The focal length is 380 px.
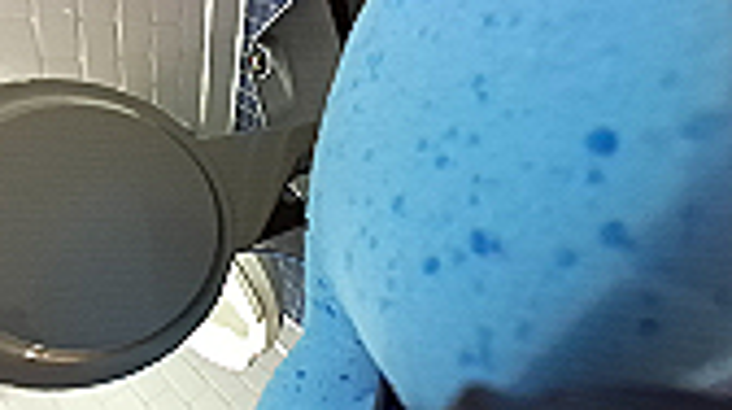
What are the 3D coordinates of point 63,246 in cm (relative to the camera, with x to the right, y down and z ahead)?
(-12.7, 1.7, 16.5)

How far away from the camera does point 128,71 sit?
2.990 feet

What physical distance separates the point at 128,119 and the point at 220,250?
79 mm

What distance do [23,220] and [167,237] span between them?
0.184 feet

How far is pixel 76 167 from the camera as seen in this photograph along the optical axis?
6.58 inches

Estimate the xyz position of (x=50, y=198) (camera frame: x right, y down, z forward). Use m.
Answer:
(-0.130, -0.004, 0.161)

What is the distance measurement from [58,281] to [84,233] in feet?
0.075

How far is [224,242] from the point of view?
21.1 cm

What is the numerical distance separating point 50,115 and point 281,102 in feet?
1.862

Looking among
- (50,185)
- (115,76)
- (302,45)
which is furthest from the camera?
(115,76)

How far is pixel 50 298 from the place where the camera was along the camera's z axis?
164mm

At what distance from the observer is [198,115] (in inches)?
43.03

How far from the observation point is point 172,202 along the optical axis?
192mm

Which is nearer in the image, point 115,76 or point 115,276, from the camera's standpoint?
point 115,276

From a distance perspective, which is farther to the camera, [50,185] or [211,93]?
[211,93]

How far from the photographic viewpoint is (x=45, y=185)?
0.525 feet

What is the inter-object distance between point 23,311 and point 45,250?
27 millimetres

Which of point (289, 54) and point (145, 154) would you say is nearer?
point (145, 154)

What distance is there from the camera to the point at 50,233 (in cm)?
16.2

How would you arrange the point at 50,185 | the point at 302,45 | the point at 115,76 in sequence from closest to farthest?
the point at 50,185 < the point at 302,45 < the point at 115,76

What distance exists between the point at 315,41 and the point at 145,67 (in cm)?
55.3

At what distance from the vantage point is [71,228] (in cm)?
16.6

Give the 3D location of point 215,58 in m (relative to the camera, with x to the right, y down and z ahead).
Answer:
(-0.385, -0.411, 1.044)
